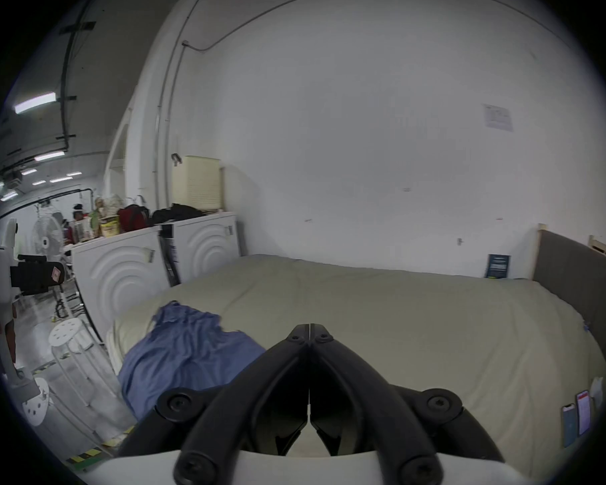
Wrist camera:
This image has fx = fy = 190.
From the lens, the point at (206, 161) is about one hundred thirty-eight centimetres away.
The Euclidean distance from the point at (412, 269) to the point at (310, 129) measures one hundred fourteen centimetres.
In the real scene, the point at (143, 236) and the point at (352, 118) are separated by one hundred forty-two centimetres, point to point.
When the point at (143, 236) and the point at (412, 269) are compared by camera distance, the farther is the point at (412, 269).
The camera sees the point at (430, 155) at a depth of eighty-five centimetres.
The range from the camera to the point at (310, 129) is one hundred sixteen centimetres.
